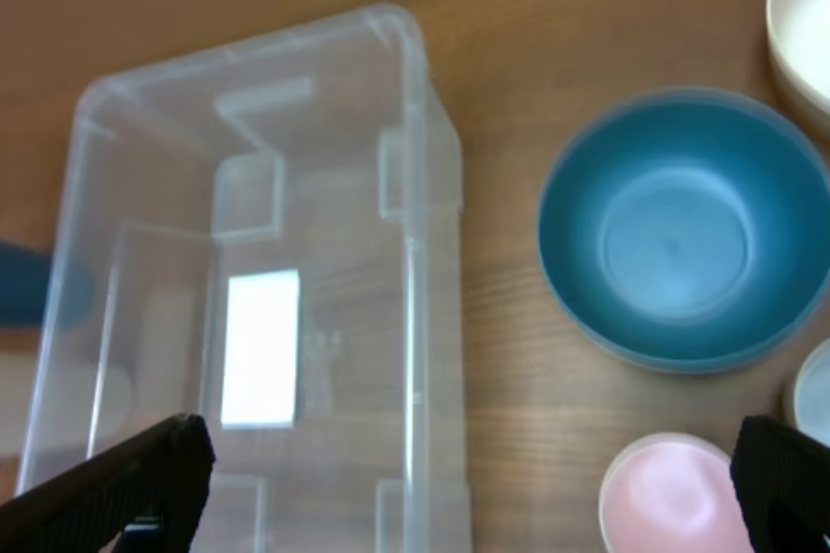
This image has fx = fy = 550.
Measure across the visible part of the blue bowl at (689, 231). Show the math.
Real size ~ 16.7 cm
Opposite edges: (593, 124), (787, 335)
Size in the image = sqrt((787 - 593)**2 + (335 - 124)**2) = 287 px
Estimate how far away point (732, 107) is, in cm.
33.1
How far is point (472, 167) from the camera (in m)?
0.448
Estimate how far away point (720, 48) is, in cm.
40.4
